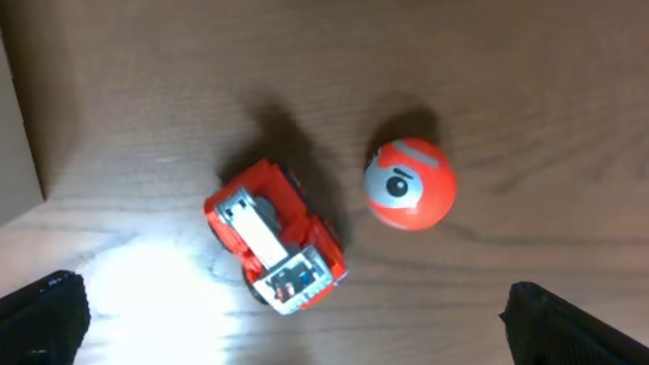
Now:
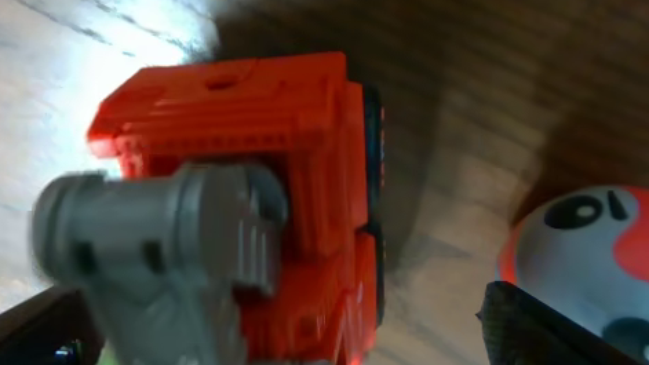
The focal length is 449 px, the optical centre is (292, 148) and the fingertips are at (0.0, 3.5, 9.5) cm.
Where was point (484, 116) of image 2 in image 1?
[328, 153]
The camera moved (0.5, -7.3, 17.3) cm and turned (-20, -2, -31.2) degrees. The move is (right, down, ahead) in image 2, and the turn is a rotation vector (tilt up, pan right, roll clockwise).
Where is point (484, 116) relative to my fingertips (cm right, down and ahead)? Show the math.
In image 1: (328, 153)
Lens distortion: small
Without the rotation = (328, 153) rotated by (20, 2, 31.2) degrees = (381, 22)
Shift in x = 381 - 484 = -103 px
Pixels from centre = 381 - 292 = 89 px
Depth = (focal length · move right - pixels from centre · move ahead) / shift = (449 · 0.5 - 89 · 17.3) / (-103) = (224.5 - 1539.7) / (-103) = -1315.2 / (-103) = 12.8 cm
Right of the camera = (x - centre x) · depth / focal length = (484 - 292) · 12.8 / 449 = 5.5 cm
Down from the camera = (y - centre y) · depth / focal length = (116 - 148) · 12.8 / 449 = -0.9 cm
From the fingertips = (right, down, depth) - fingertips = (5.5, -0.9, 12.8) - (0.0, 3.5, 9.5) = (5.5, -4.4, 3.3) cm
Between the fingers? no
